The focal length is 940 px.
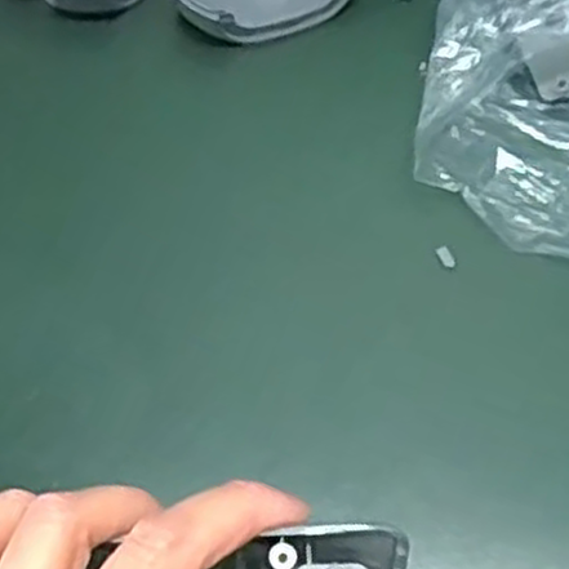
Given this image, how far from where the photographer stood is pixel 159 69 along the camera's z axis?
0.39 m

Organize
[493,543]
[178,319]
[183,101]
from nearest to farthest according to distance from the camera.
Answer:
[493,543], [178,319], [183,101]

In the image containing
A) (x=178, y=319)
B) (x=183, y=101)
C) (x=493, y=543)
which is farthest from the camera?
(x=183, y=101)

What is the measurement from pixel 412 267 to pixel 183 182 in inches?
3.74

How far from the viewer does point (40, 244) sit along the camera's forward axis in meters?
0.36

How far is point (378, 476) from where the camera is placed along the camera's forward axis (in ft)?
1.04

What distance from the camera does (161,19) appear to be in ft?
1.32

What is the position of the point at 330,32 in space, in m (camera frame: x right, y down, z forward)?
(0.019, -0.106, 0.399)

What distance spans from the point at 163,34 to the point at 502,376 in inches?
7.87

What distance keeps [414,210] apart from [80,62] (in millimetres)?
154

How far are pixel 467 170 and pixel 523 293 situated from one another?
0.172 ft

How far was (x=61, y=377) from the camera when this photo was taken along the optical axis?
13.22 inches

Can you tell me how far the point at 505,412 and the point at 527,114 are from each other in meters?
0.12

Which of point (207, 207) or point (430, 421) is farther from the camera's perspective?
point (207, 207)

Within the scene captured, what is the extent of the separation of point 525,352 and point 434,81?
0.357 ft

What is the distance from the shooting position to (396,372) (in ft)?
1.10

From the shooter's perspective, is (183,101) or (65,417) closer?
(65,417)

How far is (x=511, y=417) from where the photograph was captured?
1.072 ft

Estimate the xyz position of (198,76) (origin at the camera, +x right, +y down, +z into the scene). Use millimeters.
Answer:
(-36, -86, 392)

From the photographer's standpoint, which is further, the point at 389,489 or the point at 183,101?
the point at 183,101

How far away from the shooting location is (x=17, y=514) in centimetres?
24.0

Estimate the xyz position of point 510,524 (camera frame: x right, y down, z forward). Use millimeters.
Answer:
(74, 79, 312)

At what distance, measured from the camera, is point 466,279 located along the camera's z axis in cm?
35.0
